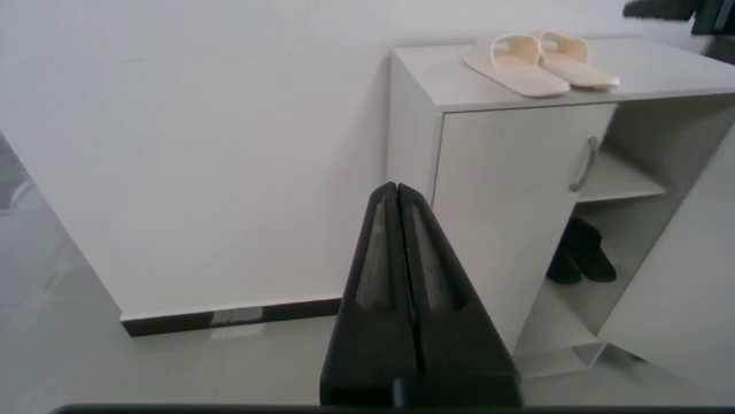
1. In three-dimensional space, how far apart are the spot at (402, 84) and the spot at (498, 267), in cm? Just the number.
37.3
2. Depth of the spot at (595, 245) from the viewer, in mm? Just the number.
851
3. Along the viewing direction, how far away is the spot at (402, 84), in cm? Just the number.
62.4
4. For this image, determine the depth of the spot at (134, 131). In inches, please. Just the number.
27.1
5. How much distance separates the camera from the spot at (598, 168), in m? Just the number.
0.730
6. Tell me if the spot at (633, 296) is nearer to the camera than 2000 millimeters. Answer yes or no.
yes
